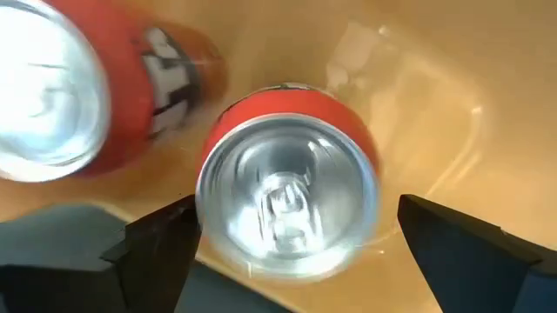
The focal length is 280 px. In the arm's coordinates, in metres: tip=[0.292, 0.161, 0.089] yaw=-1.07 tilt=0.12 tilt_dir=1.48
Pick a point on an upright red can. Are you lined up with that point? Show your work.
Upright red can: at (287, 200)
Going straight down, the gripper lands at: (306, 208)
Error right in the picture ~ -0.006 m
Error up in the picture ~ 0.015 m
Picture right, in the arm's axes = (cos(yaw), sin(yaw)) = (cos(-1.07), sin(-1.07)) = (0.480, -0.877)
Picture up, in the arm's axes = (-sin(yaw), cos(yaw)) = (0.877, 0.480)
Move = error right * picture right + error up * picture up = -0.006 * (0.480, -0.877) + 0.015 * (0.877, 0.480) = (0.010, 0.012) m
New position = tip + move = (0.292, 0.161) + (0.010, 0.012) = (0.302, 0.173) m
Length of the move = sqrt(0.010**2 + 0.012**2) = 0.016 m
Lined up (within 0.02 m)? 0.016 < 0.02, so yes
